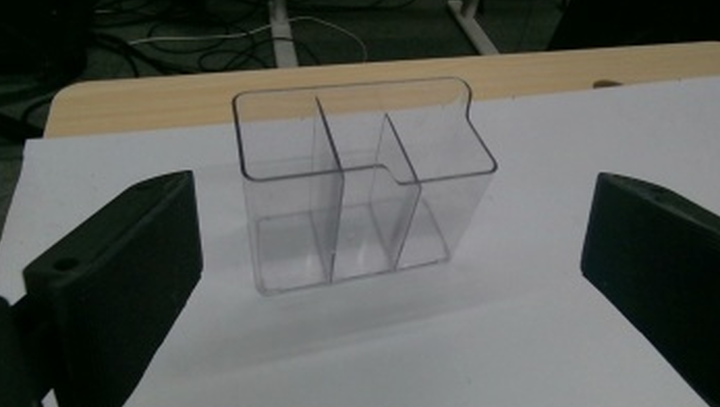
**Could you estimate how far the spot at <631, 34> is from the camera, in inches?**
I'd say 46.5 inches.

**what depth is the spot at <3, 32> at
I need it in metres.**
1.130 metres from the camera.

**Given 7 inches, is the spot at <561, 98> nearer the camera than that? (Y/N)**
N.

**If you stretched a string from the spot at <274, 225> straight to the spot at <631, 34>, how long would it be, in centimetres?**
roughly 131.9 centimetres

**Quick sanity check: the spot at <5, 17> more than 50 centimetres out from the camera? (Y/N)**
Y.

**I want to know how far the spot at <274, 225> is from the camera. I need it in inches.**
About 8.5 inches.

